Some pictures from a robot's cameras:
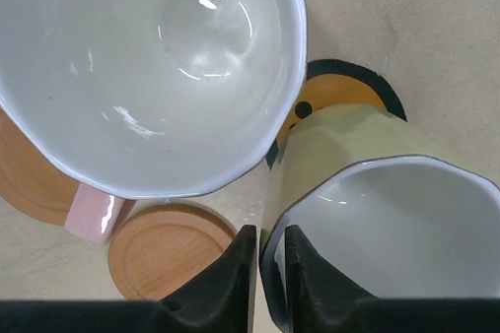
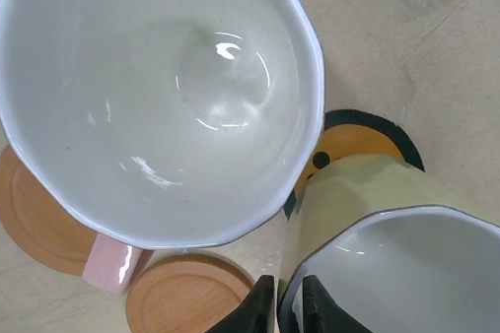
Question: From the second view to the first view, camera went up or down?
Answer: down

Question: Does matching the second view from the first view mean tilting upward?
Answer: yes

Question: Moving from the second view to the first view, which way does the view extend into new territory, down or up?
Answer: down

